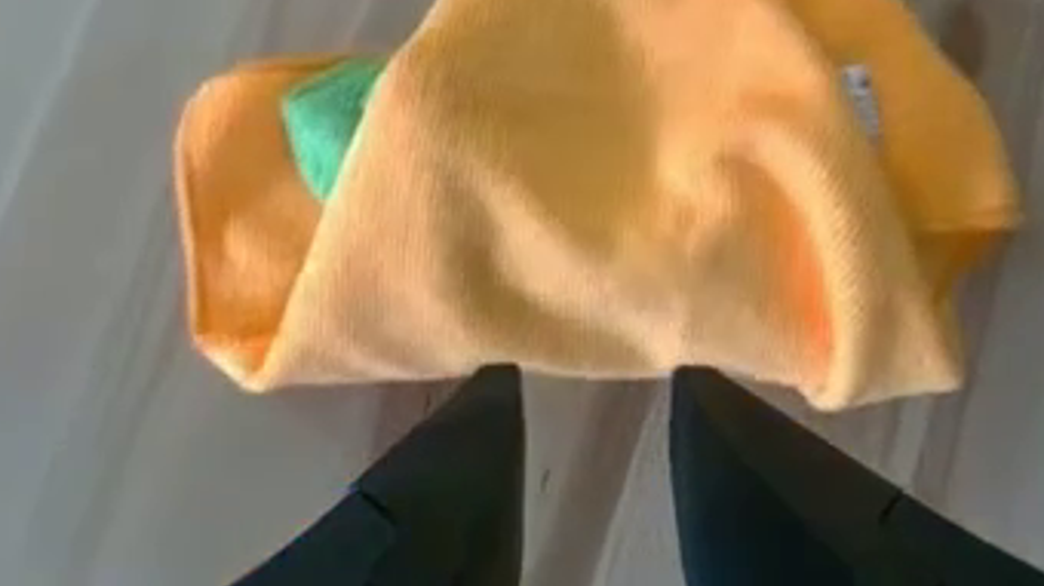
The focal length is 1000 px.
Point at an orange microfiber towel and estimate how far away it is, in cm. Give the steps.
Pixel: (621, 207)
Edges: (183, 125), (1002, 152)
Size in the image = sqrt((1002 - 183)^2 + (152 - 125)^2) = 819 px
Physical size: about 24.7 cm
Depth = focal length * physical size / size in the image = 1000 * 24.7 / 819 = 30.2 cm
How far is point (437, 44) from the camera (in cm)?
28.0
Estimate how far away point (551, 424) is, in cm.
32.1
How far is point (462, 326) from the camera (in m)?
0.285
